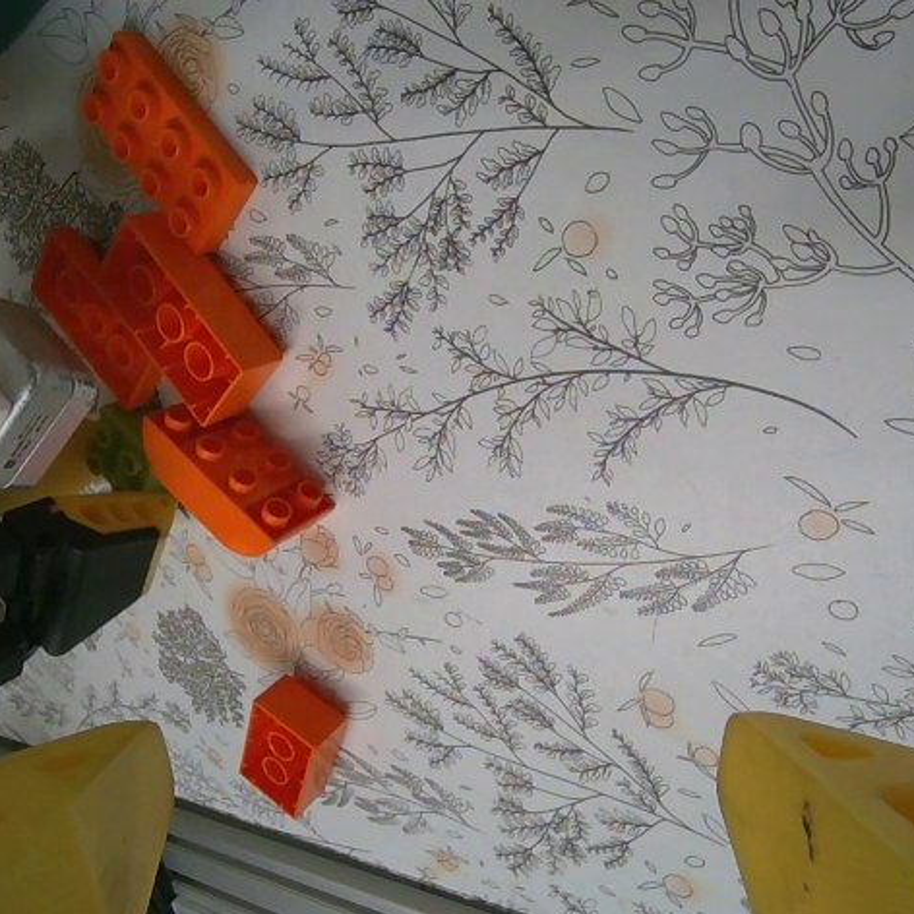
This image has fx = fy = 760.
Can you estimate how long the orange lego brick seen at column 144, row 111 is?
Roughly 65 mm
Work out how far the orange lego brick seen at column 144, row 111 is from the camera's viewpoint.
Roughly 234 mm
